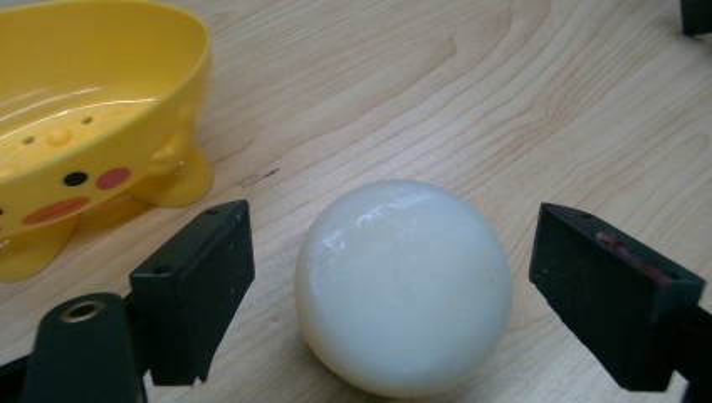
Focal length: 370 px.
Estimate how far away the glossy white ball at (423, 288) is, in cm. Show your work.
True span ≈ 6.2 cm
Opposite edges: (294, 288), (511, 288)
Span in the image = 511 − 294 = 217 px
Distance from the camera = focal length × true span / span in the image = 370 × 6.2 / 217 = 10.6 cm
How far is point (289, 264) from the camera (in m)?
0.142
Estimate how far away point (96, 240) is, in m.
0.143
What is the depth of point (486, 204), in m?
0.159
